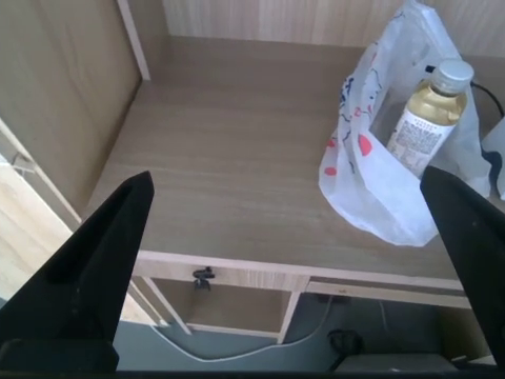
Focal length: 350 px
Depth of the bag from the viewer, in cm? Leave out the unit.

41.8

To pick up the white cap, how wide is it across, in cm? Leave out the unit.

3.7

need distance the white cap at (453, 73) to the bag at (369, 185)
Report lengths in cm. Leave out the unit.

14.6

